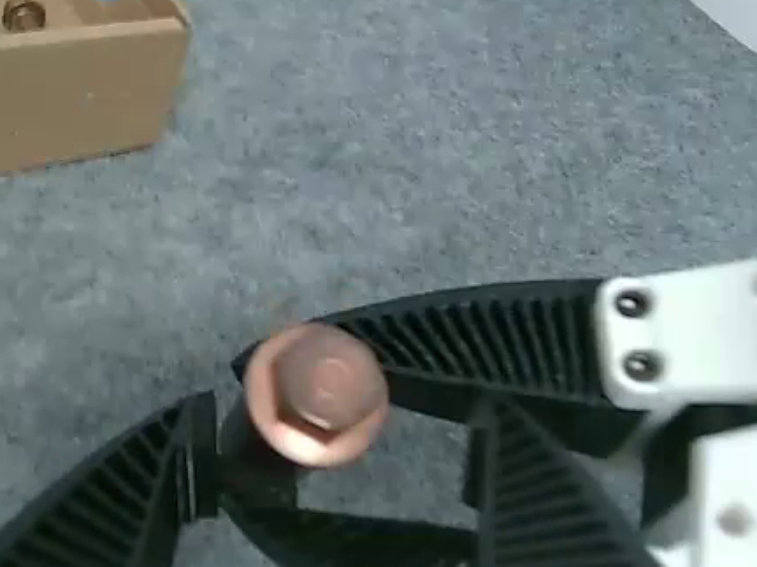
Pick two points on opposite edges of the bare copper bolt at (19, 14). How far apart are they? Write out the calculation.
True size ≈ 2.0 cm
Edges: (2, 14), (46, 14)
Size in pixels = 46 - 2 = 44 px
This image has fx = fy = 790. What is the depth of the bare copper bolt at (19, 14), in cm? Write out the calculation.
Distance from the camera = focal length × true size / size in pixels = 790 × 2.0 / 44 = 35.9 cm
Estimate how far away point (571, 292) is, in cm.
14.1
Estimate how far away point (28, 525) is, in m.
0.096
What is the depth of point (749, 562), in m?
0.110
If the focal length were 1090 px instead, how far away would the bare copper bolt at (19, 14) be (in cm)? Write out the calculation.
Distance from the camera = focal length × true size / size in pixels = 1090 × 2.0 / 44 = 49.5 cm
